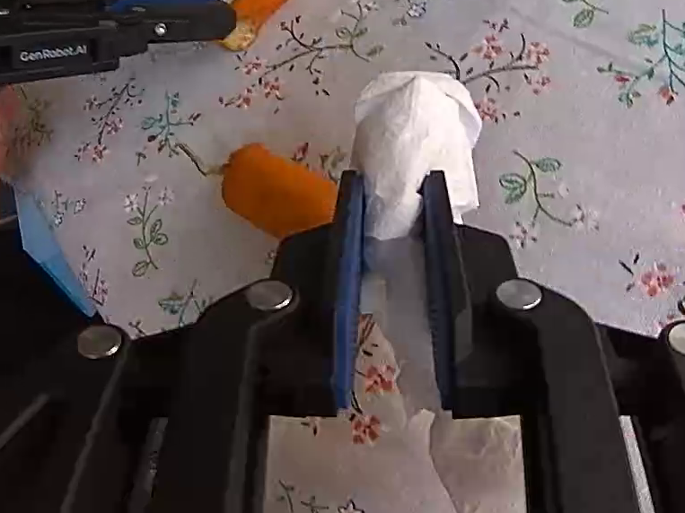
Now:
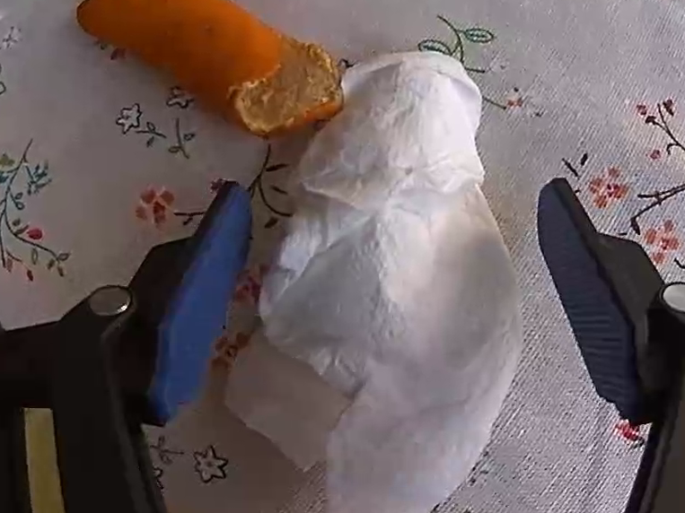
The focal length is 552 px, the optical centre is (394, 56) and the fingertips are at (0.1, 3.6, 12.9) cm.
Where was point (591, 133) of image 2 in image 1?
[641, 236]
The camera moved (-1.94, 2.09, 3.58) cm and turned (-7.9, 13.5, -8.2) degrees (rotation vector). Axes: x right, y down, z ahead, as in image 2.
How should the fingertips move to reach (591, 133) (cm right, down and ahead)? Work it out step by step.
Match in image 1: (641, 236)
Lens distortion: too large to triangulate
Depth by eye ≈ 13.3 cm
Right of the camera ≈ 5.0 cm
Down from the camera ≈ 1.9 cm
Offset = (right, down, depth) − fingertips = (5.0, 1.9, 13.3) − (0.1, 3.6, 12.9) = (4.9, -1.7, 0.4) cm
Between the fingers? maybe
